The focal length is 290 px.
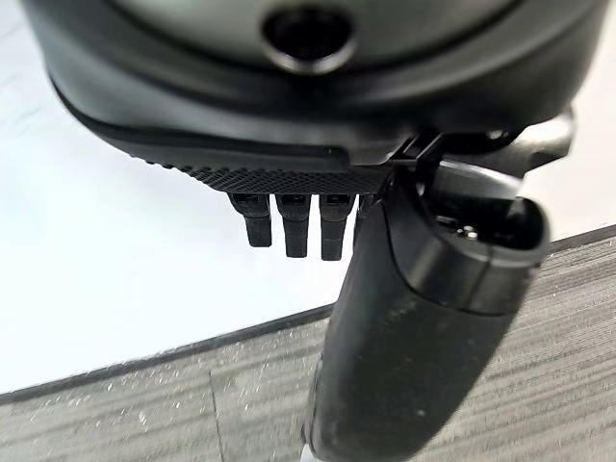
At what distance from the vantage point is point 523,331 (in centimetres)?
58.2

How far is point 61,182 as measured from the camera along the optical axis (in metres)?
0.18

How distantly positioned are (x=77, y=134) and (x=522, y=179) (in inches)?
7.80

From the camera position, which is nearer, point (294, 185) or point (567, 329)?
point (294, 185)

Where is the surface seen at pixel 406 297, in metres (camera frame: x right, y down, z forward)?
(0.017, 0.011, 0.058)

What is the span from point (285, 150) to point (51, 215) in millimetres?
229

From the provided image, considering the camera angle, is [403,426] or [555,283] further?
[555,283]

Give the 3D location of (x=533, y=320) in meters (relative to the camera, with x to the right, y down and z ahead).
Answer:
(0.424, 0.158, 0.589)

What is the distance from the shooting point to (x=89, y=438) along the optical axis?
51.8 centimetres

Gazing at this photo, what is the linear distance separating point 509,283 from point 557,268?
2.449 feet

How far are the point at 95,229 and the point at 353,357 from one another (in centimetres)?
24.1

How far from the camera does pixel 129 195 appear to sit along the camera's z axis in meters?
0.20

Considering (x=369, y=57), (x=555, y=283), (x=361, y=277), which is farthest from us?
(x=555, y=283)

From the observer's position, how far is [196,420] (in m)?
0.53

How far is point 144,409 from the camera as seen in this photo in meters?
0.54

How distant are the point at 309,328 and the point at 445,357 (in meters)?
0.55

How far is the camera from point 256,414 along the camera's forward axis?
535mm

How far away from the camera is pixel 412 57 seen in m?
0.04

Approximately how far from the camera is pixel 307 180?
0.270 feet

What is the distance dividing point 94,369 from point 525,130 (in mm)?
743

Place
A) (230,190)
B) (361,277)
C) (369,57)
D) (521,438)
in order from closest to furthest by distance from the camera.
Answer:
1. (369,57)
2. (361,277)
3. (230,190)
4. (521,438)

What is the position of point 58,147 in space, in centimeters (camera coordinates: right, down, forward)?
(-14.3, -5.1, 15.8)

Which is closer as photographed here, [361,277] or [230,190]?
[361,277]
